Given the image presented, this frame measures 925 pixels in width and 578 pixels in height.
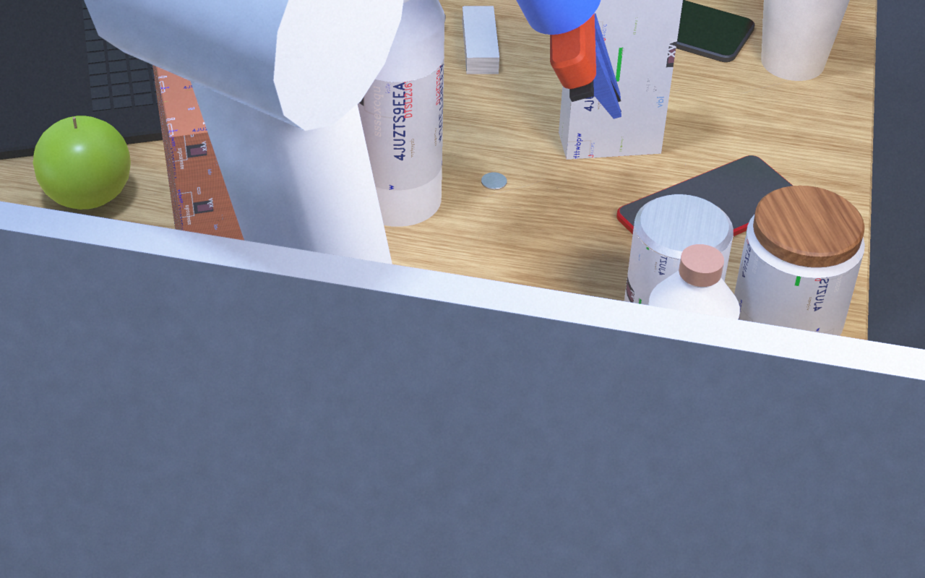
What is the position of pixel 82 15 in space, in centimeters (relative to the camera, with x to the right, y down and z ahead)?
(-37.2, -26.8, 151.7)

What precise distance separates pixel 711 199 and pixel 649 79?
4.62 inches

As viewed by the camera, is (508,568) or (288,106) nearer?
(288,106)

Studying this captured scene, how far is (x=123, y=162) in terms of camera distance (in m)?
1.30

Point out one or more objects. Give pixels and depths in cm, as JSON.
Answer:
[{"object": "coin", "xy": [493, 180], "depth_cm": 136.1}]

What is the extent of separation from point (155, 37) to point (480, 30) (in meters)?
0.81

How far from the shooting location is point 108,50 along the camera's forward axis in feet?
4.84

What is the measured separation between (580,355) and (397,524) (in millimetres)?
183

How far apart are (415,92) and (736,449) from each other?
1.763ft

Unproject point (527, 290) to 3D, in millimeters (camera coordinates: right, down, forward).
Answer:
(32, 1, 755)

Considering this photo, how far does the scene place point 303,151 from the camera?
0.78 metres

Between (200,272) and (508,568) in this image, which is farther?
(508,568)

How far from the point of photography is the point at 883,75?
303.4cm

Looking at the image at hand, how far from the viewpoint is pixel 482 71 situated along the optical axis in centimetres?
148.0

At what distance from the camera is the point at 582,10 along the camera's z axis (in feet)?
3.67

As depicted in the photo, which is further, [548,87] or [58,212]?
[548,87]

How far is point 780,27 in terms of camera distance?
1.45m

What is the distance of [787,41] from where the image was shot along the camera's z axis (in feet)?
4.77
